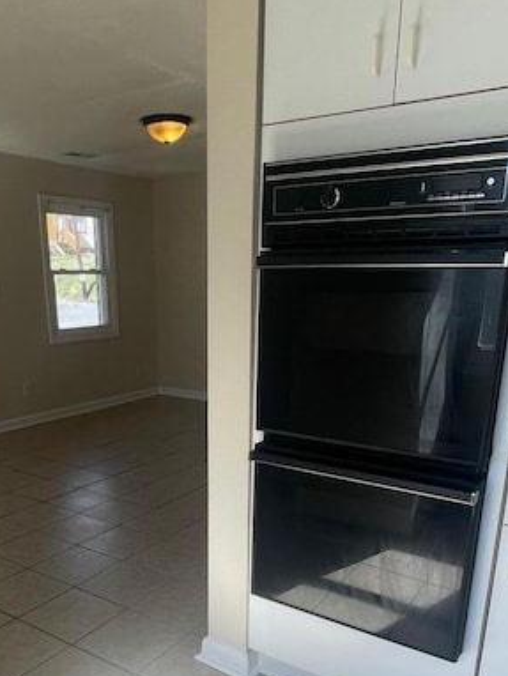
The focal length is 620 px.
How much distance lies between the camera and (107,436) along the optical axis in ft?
17.1

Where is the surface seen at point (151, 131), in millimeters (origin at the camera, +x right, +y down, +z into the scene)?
(-677, -1247, 4263)

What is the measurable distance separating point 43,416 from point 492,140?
5.02 m

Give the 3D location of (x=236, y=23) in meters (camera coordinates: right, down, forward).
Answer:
(-0.06, -0.77, 1.79)

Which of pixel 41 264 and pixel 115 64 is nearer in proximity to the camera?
pixel 115 64

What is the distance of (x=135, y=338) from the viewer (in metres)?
6.74

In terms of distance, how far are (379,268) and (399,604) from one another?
874 mm

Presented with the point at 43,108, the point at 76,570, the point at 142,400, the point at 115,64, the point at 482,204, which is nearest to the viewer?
the point at 482,204

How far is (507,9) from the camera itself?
4.88 ft

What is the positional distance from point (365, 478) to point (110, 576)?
5.20ft

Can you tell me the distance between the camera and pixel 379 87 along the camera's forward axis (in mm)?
1628

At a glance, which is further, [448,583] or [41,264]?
[41,264]

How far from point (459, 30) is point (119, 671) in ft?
6.65

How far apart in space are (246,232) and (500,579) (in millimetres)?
1127

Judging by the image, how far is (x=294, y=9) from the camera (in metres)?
1.73

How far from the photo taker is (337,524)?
1653mm

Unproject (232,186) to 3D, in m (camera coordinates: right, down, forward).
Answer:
(-0.07, -0.39, 1.82)

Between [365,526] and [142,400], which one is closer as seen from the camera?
[365,526]

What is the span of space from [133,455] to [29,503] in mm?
1176

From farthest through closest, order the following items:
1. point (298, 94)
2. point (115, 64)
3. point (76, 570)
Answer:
1. point (115, 64)
2. point (76, 570)
3. point (298, 94)

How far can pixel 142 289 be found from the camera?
6842 millimetres

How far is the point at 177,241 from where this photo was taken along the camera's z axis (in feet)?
22.6

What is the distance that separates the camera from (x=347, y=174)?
160 cm
